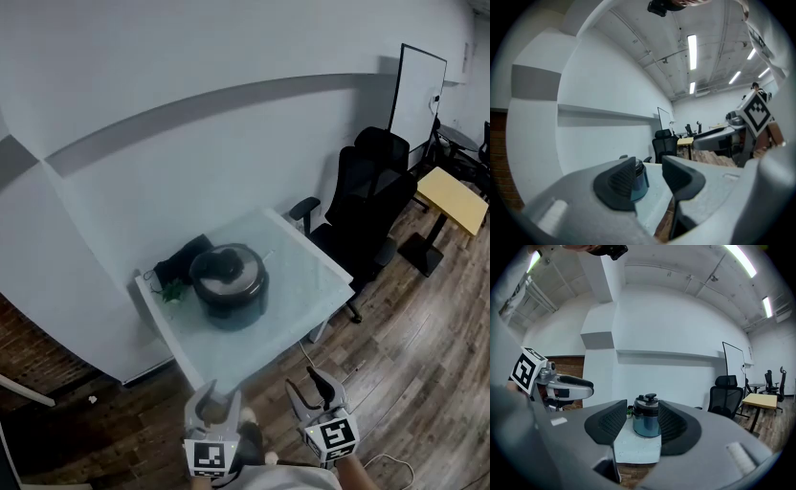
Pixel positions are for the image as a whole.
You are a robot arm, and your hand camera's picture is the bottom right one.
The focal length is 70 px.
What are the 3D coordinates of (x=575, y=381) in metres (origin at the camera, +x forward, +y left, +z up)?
(0.170, 0.200, -0.045)

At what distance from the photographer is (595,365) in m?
0.761

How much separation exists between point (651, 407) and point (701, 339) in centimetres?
125.6

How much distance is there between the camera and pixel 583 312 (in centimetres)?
93.7

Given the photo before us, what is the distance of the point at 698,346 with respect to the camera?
91.8cm

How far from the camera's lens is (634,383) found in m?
0.938

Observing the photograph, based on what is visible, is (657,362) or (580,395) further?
(657,362)

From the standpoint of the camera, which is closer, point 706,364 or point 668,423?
point 668,423

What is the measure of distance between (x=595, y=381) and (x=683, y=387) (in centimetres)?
117.3

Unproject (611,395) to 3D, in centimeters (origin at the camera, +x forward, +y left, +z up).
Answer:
(71.9, 33.5, -32.4)

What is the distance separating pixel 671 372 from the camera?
99.5 centimetres

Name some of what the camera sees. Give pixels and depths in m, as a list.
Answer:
- cooker [646, 421]: 0.374 m

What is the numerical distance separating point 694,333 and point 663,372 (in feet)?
2.606

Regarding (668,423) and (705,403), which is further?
(705,403)

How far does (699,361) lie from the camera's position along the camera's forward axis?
3.460 feet

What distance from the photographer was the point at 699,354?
904 mm

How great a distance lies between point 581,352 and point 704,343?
1851 mm

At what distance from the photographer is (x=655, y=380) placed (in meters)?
0.962
